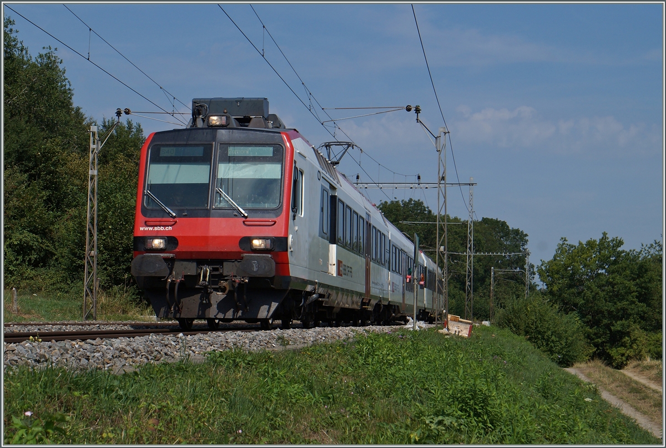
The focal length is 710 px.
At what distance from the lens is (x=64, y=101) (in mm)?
52031

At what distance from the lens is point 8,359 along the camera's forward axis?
258 inches

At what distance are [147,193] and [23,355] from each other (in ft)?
18.1

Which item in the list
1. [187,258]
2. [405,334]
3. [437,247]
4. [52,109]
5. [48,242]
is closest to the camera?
[187,258]

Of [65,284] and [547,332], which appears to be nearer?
[65,284]

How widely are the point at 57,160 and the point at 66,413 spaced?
4008 centimetres

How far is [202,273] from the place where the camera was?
11.6m

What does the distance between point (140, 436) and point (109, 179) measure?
35.1 m

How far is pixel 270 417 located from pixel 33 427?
71.4 inches

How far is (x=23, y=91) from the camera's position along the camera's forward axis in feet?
140

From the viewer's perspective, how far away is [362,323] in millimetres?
21547

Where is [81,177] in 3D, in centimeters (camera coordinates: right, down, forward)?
(-1606, -299, 4538)

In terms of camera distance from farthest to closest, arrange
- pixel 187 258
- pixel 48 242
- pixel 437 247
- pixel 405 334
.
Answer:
pixel 48 242 → pixel 437 247 → pixel 405 334 → pixel 187 258

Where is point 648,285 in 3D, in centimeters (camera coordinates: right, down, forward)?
(3207, 629, 7225)

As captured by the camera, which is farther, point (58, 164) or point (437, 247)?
point (58, 164)

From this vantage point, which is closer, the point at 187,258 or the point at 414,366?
the point at 414,366

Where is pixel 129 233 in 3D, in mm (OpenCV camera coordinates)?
(-9245, 441, 32312)

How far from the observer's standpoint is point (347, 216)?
16688 mm

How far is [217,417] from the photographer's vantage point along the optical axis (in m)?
5.28

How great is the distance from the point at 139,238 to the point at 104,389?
265 inches

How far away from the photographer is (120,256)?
3256 centimetres

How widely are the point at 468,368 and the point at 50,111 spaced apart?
42.6m

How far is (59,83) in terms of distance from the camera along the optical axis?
51938 mm
